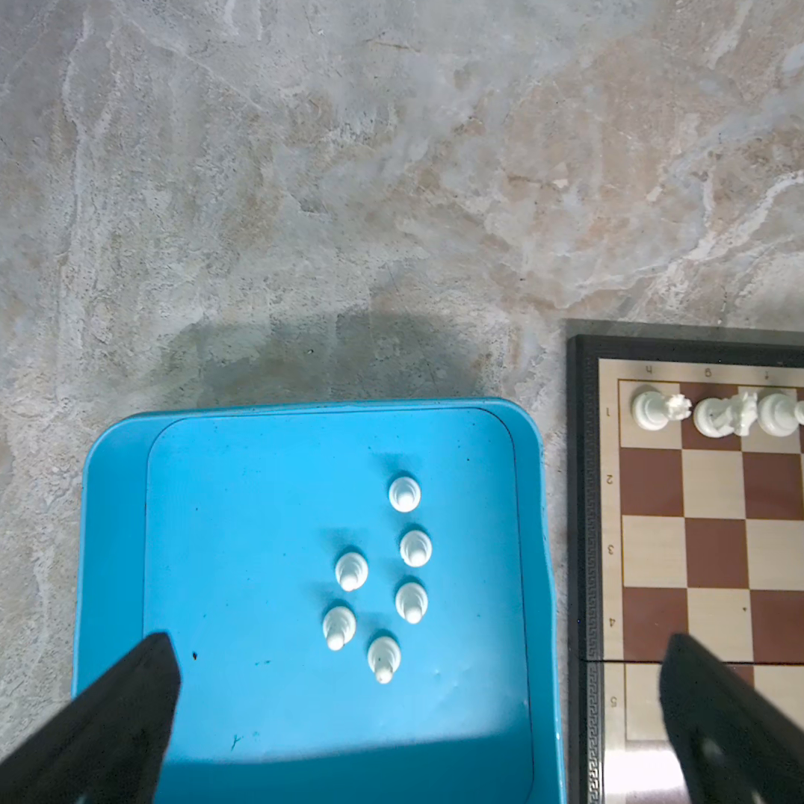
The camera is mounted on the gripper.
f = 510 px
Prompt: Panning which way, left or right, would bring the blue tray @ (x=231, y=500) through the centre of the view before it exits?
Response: left

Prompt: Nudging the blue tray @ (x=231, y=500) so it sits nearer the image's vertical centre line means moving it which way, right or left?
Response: right

